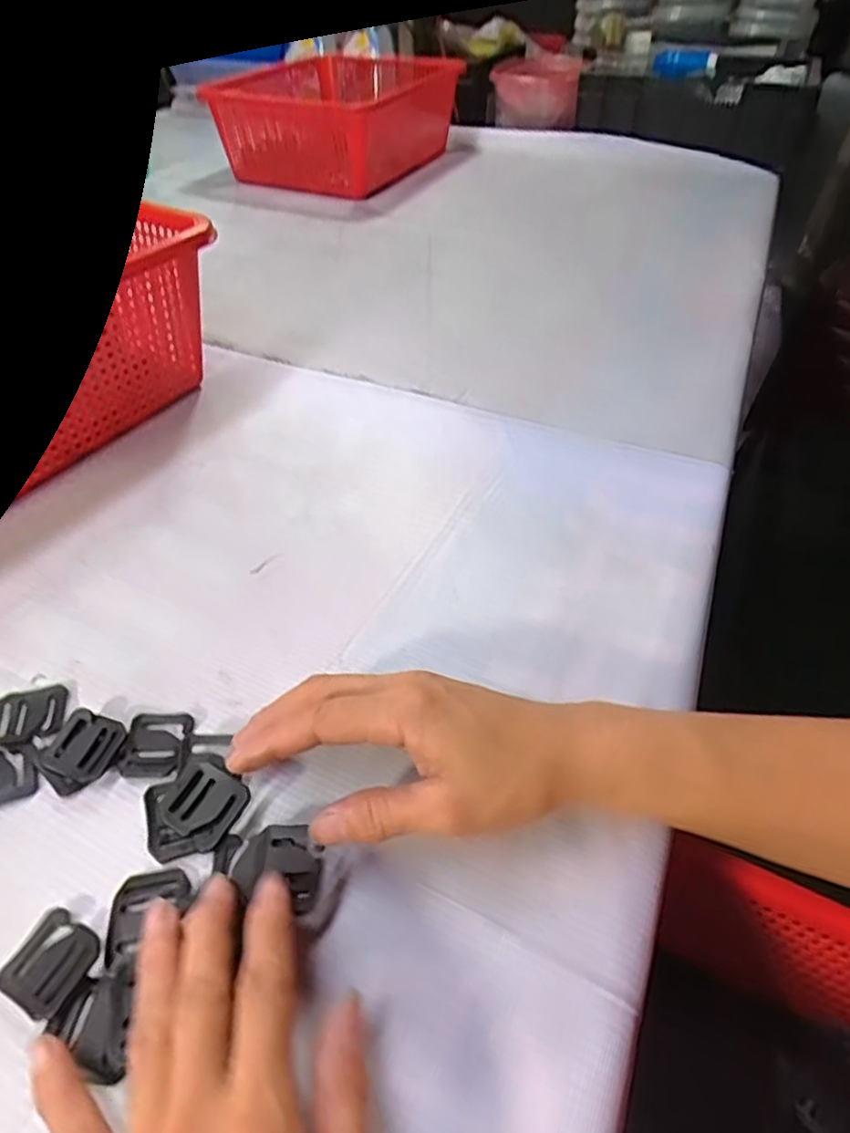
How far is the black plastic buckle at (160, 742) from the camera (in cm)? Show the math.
Endpoints: (123, 746), (191, 746)
Real size ≈ 3.3 cm
Size in pixels = 191 - 123 = 68 px
Focal length ≈ 640 px
Distance = focal length × real size / size in pixels = 640 × 3.3 / 68 = 31.1 cm
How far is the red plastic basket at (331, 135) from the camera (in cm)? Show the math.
Endpoints: (197, 95), (454, 103)
Real size ≈ 39.0 cm
Size in pixels = √((454 - 197)² + (103 - 95)²) = 257 px
Distance = focal length × real size / size in pixels = 640 × 39.0 / 257 = 97.1 cm
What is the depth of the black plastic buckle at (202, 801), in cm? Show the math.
Endpoints: (225, 766), (167, 833)
Real size ≈ 3.9 cm
Size in pixels = √((225 - 167)² + (833 - 766)²) = 89 px
Distance = focal length × real size / size in pixels = 640 × 3.9 / 89 = 28.0 cm
